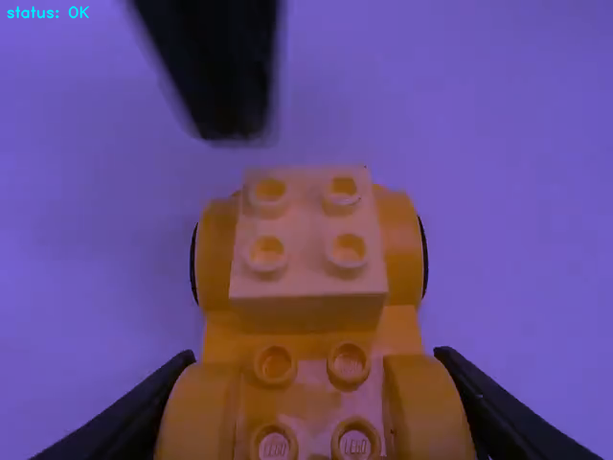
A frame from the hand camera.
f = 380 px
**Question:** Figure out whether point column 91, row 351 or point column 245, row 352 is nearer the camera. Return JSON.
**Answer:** {"value": "point column 245, row 352"}

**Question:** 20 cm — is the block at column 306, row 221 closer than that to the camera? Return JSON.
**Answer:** {"value": true}

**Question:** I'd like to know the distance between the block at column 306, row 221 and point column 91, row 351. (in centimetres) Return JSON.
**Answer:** {"value_cm": 7.9}

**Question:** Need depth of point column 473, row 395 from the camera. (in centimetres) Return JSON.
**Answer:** {"value_cm": 7.1}

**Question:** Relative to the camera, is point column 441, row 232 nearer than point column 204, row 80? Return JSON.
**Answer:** {"value": false}

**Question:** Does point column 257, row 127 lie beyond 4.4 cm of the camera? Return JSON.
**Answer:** {"value": true}

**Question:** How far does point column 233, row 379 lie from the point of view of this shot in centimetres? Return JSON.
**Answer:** {"value_cm": 7.9}

